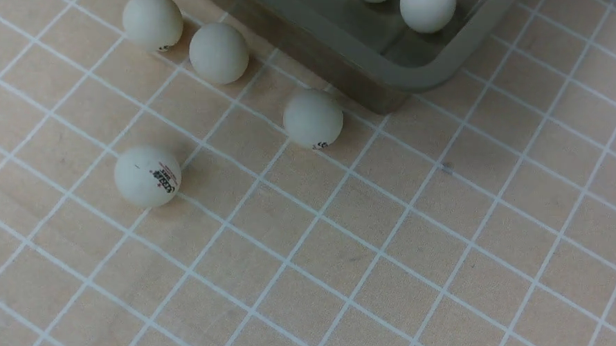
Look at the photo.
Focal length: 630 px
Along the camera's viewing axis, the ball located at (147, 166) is 37.8 centimeters out.
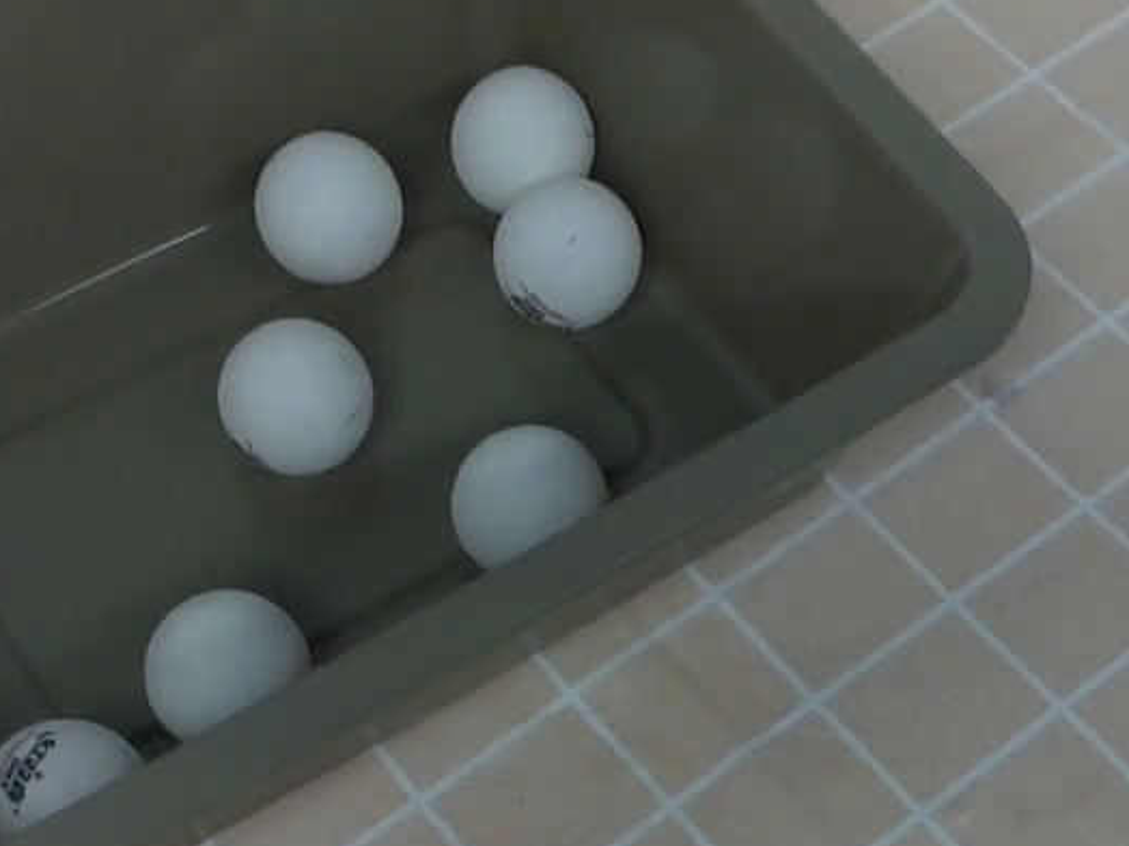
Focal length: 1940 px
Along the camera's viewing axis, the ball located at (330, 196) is 51.8 centimeters out.
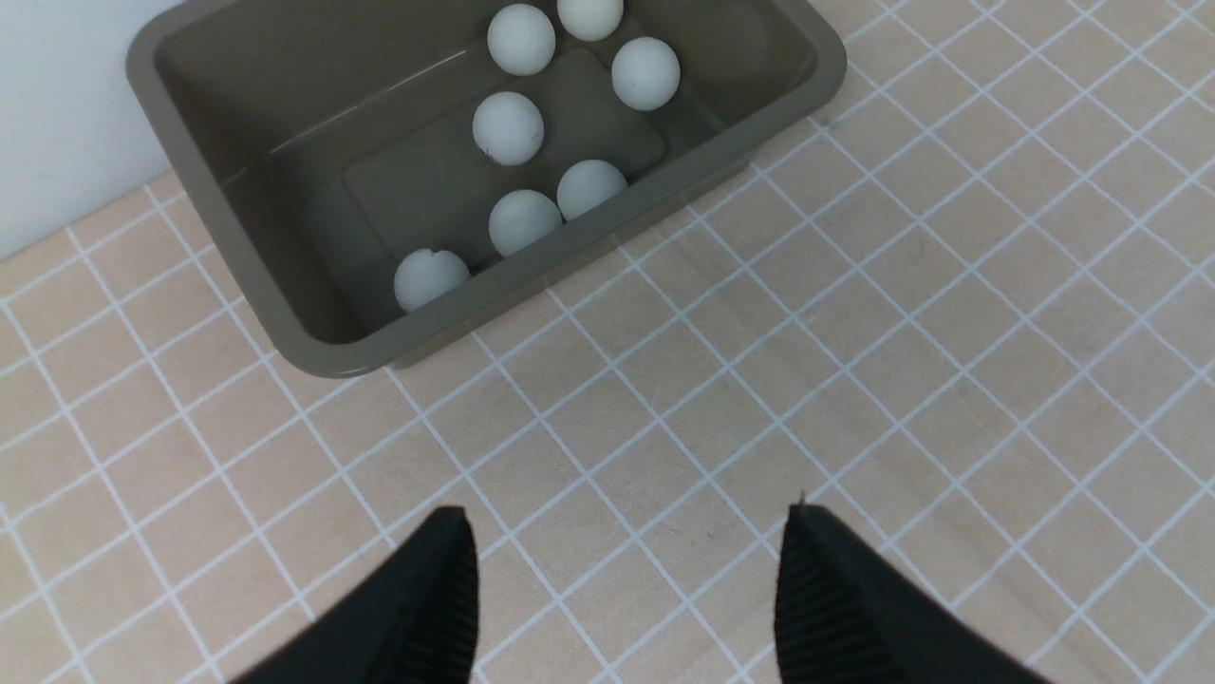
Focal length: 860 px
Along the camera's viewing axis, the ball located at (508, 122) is 47.1 centimeters out.
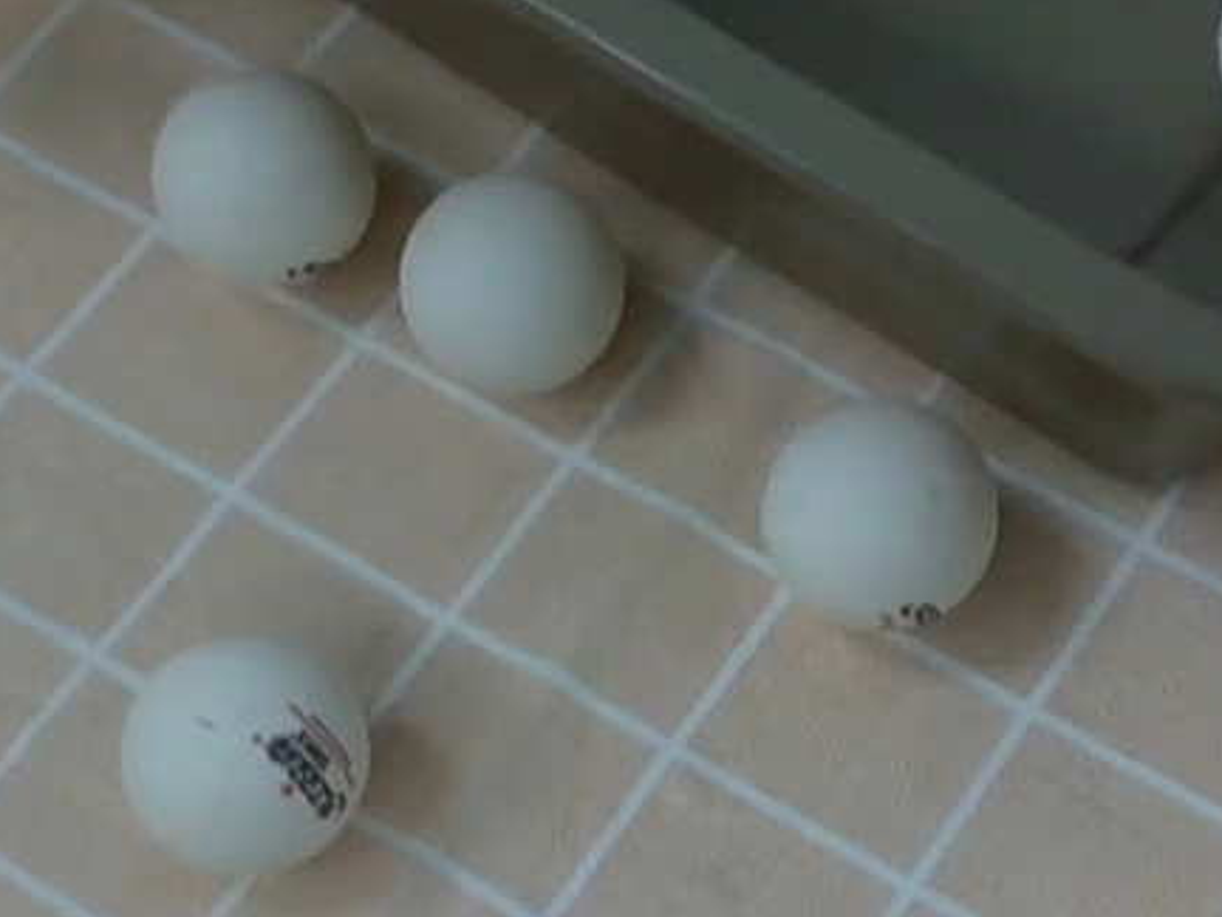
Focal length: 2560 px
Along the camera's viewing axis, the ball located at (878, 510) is 42.2 centimeters out.
